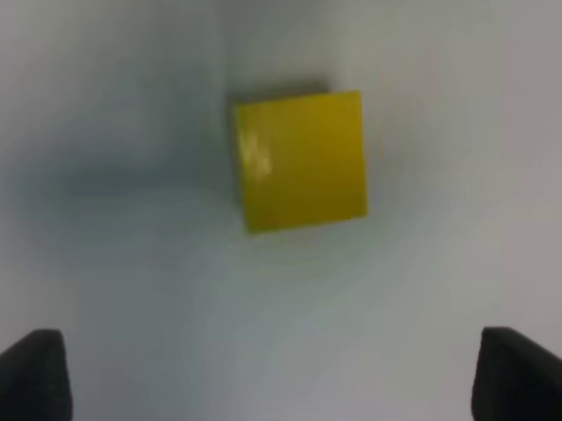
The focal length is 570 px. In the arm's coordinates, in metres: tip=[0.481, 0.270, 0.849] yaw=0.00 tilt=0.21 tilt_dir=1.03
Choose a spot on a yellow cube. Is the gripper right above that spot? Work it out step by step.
Yellow cube: at (301, 159)
Going straight down, the gripper lands at: (246, 236)
Error right in the picture ≈ 0.015 m
Error up in the picture ≈ 0.032 m
Picture right, in the arm's axes = (cos(yaw), sin(yaw)) = (cos(0.00), sin(0.00)) = (1.000, 0.000)
Picture up, in the arm's axes = (-sin(yaw), cos(yaw)) = (0.000, 1.000)
Move = error right * picture right + error up * picture up = 0.015 * (1.000, 0.000) + 0.032 * (0.000, 1.000) = (0.015, 0.032) m
Target = tip + move = (0.481, 0.270) + (0.015, 0.032) = (0.496, 0.302) m
Length of the move = sqrt(0.015^2 + 0.032^2) = 0.035 m
Lined up (within 0.02 m)? 0.035 >= 0.02, so no
